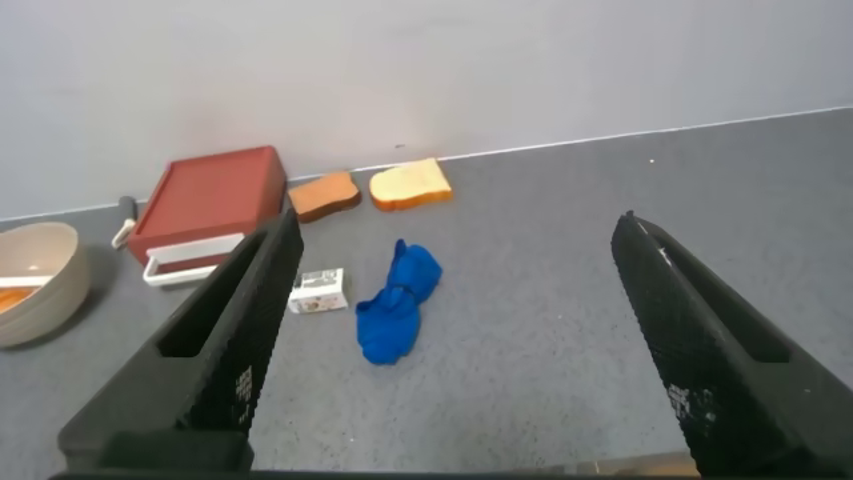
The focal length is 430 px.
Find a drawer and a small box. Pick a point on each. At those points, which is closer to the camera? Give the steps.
Drawer: pixel (213, 200), depth ≈ 68.7 cm
Small box: pixel (316, 291), depth ≈ 57.0 cm
Compare the depths: 57.0 < 68.7
Closer to the camera: small box
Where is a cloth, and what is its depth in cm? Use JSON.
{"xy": [396, 302], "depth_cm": 52.6}
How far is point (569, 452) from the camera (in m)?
0.434
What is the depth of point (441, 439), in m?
0.458
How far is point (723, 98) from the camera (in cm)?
78.6
